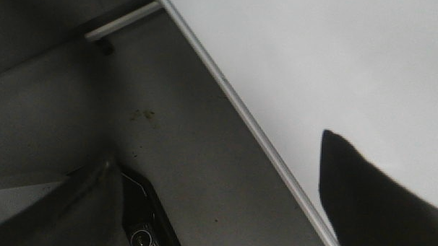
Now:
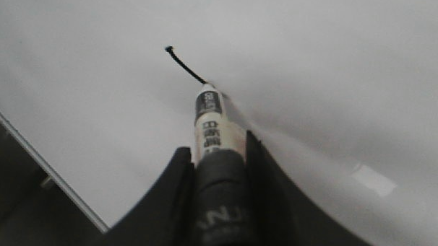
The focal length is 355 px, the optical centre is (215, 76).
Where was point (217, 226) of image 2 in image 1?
on the gripper
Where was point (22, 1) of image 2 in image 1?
out of view
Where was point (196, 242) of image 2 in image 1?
on the gripper
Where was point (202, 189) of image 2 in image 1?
on the gripper
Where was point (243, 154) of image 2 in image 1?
on the gripper
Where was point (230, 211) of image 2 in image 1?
on the gripper
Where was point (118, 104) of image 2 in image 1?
out of view
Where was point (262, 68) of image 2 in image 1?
out of view
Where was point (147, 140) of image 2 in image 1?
out of view
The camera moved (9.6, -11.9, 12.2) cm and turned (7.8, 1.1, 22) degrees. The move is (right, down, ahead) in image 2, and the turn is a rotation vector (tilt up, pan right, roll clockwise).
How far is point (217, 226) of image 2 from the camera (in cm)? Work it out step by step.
Match in image 1: it moves with the camera, so can't triangulate
Estimated depth ≈ 7.0 cm
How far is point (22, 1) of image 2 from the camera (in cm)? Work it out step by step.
Match in image 1: out of view, so can't triangulate
Estimated depth ≈ 32.4 cm
